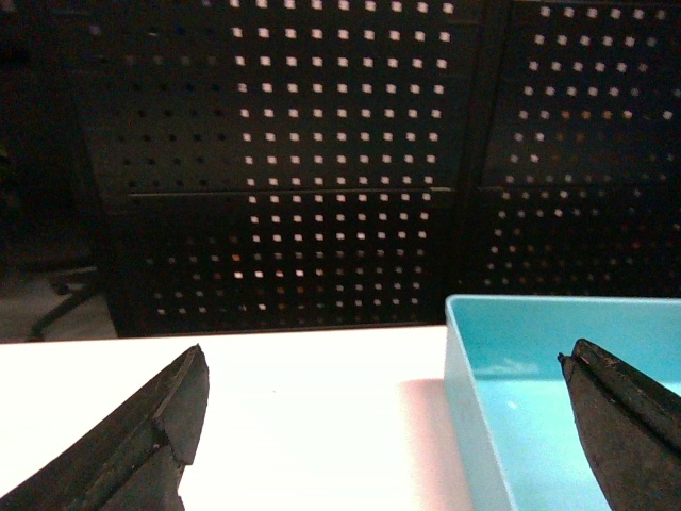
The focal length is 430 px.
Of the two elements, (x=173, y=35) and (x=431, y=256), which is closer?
(x=173, y=35)

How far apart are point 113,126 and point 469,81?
54.1 cm

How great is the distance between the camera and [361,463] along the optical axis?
371 millimetres

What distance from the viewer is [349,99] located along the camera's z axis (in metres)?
0.654

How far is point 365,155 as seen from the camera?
0.702m

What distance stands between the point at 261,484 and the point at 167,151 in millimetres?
515

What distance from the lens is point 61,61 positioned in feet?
1.896

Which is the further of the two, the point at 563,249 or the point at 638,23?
the point at 563,249

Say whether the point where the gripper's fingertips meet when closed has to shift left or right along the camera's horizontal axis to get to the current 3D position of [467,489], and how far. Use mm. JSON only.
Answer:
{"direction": "right", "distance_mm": 86}

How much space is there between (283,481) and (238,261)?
1.548 ft

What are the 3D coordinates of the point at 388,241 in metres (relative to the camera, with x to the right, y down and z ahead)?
(0.070, -0.046, 0.784)

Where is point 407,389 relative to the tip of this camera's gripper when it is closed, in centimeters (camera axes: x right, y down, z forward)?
(5.0, 10.3, 34.1)

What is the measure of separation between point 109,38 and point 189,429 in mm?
659

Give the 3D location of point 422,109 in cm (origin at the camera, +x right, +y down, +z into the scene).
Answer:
(11.4, -24.8, 67.6)

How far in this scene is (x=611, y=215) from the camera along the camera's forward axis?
2.689ft

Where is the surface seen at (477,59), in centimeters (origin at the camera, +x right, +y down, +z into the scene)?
(19.2, -31.4, 64.7)

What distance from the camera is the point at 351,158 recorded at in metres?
0.701

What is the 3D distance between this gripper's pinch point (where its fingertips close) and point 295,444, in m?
0.324

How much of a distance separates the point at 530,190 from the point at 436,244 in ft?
0.626

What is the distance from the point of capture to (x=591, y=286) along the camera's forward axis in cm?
89.1

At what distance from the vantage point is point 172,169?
2.219 ft

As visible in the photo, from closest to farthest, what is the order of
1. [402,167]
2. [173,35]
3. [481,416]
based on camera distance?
[481,416] < [173,35] < [402,167]

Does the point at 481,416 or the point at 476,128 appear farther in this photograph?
the point at 476,128

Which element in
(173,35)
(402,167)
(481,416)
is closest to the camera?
(481,416)

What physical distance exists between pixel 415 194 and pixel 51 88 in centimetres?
55.8

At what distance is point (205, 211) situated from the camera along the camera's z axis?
0.715 m

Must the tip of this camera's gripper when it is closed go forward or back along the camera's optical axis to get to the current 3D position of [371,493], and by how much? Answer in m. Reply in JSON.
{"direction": "forward", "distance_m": 0.248}
